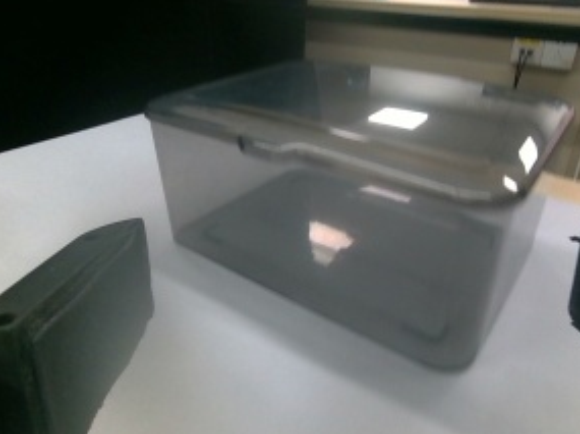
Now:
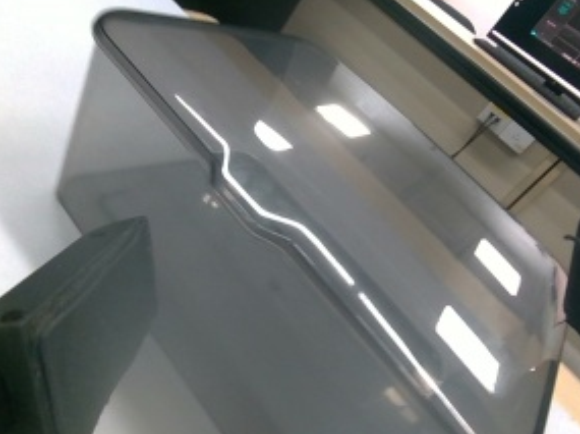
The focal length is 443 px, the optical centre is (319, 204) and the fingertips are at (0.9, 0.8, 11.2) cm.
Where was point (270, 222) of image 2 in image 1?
[285, 151]
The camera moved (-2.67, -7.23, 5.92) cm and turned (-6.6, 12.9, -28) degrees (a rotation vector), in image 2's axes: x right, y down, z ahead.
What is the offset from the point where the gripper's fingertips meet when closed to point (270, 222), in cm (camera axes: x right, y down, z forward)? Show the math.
In image 1: (285, 151)
Lens distortion: small
Without the rotation = (285, 151) rotated by (6.6, -12.9, 28) degrees = (227, 62)
Disparity in y = 62 - 222 = -160 px
Pixels from centre = 62 - 204 = -142 px
Depth = (focal length × move down - pixels from centre × move ahead) / disparity = (443 × (-7.23) - (-142) × 5.92) / (-160) = (-3202.89 - (-840.64)) / (-160) = -2362.25 / (-160) = 14.8 cm
Right of the camera = (x - centre x) × depth / focal length = (270 - 319) × 14.8 / 443 = -1.6 cm
Down from the camera = (y - centre y) × depth / focal length = (222 - 204) × 14.8 / 443 = 0.6 cm
From the fingertips = (right, down, depth) - fingertips = (-1.6, 0.6, 14.8) - (0.9, 0.8, 11.2) = (-2.5, -0.2, 3.6) cm
Between the fingers? no
